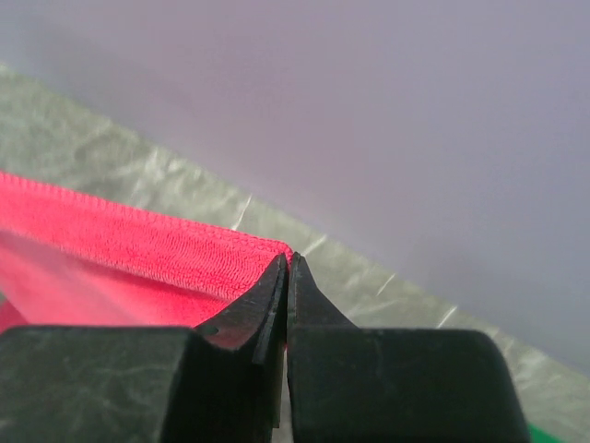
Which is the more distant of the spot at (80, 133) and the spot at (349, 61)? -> The spot at (80, 133)
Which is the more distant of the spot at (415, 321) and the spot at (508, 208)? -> The spot at (415, 321)
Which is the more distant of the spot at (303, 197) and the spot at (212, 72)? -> The spot at (303, 197)
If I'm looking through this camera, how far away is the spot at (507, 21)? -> Roughly 0.159 m
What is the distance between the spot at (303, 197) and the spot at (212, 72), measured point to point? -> Roughly 0.138 m
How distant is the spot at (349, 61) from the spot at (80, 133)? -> Roughly 0.340 m
